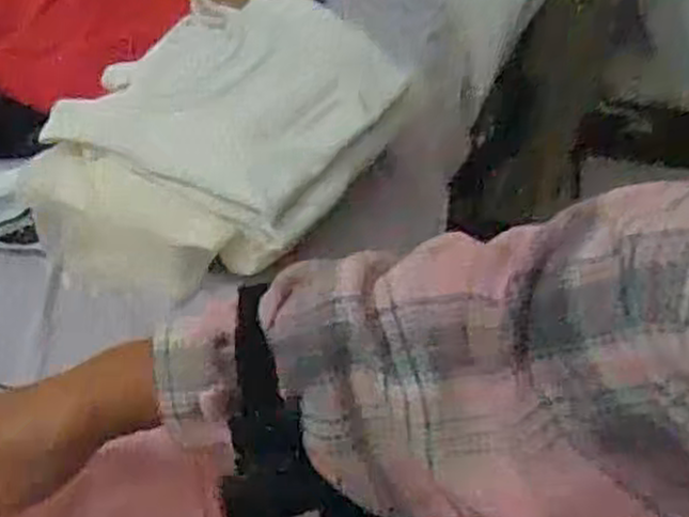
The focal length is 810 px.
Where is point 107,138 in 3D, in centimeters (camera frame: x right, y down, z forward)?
(-21.4, -10.7, 69.7)

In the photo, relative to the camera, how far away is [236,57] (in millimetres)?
785

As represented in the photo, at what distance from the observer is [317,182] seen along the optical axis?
69.3 cm

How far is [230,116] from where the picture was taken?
70.4 centimetres

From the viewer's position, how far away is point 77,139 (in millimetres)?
702

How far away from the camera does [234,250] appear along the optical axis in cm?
67.5

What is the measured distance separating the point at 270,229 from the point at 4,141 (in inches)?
14.81

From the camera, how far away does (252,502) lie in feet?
1.440

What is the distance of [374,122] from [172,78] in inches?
7.45

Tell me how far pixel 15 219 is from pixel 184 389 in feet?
1.326

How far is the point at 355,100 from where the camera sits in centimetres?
76.6

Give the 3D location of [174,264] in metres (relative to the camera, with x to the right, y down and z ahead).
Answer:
(-0.146, 0.005, 0.663)

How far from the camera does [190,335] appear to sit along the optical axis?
1.342ft

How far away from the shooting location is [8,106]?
0.839 metres

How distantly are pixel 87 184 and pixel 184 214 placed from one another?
110mm

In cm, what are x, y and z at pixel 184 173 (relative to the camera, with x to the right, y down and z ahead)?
(-13.7, -7.0, 66.1)

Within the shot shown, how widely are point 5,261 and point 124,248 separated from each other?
12.6 centimetres
